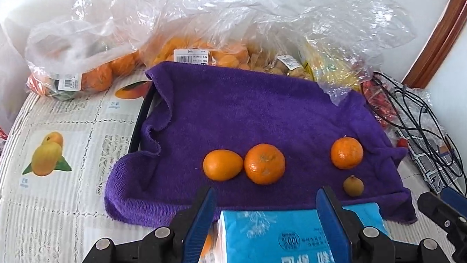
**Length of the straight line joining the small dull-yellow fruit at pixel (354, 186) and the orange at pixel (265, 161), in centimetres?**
I'd say 11.8 cm.

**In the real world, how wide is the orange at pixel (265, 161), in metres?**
Looks like 0.042 m.

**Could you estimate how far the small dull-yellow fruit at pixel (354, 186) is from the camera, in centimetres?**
I'd estimate 24.2 cm.

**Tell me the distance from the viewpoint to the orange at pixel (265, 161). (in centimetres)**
The orange at pixel (265, 161) sits about 21.6 cm away.

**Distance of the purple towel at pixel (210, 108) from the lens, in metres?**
I'd say 0.280 m.

